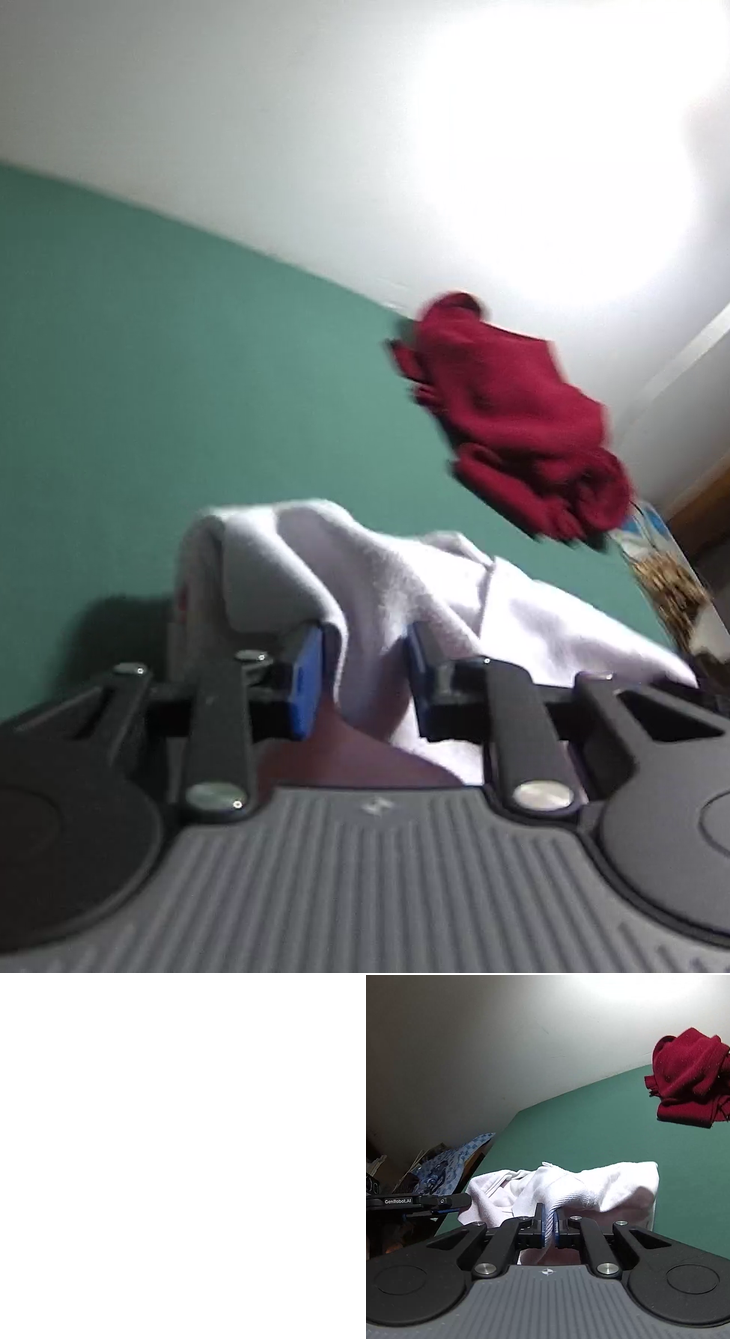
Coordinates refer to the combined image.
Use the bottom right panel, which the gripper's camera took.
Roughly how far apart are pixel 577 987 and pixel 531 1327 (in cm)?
69.9

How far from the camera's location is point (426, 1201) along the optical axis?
210mm

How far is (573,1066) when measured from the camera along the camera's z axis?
0.657 m

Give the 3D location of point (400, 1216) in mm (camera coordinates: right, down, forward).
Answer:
(-179, 73, 198)

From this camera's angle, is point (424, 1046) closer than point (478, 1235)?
No

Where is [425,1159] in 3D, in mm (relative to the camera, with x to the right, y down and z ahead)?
(-793, 18, 1178)

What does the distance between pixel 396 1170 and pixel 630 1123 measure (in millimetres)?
1518

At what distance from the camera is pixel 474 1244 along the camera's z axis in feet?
0.241

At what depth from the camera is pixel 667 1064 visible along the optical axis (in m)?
0.360

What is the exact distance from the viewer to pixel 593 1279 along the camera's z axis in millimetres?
52

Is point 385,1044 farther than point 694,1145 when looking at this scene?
Yes

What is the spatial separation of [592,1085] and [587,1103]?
127mm

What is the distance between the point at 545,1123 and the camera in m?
0.609

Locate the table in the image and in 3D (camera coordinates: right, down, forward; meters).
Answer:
(602,1132), at (0.115, -0.052, 0.427)

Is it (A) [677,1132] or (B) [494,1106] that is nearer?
(A) [677,1132]

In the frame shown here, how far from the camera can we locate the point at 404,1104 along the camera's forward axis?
103.0cm

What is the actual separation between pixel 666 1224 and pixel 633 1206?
0.108m

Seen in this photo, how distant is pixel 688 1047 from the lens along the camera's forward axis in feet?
1.022
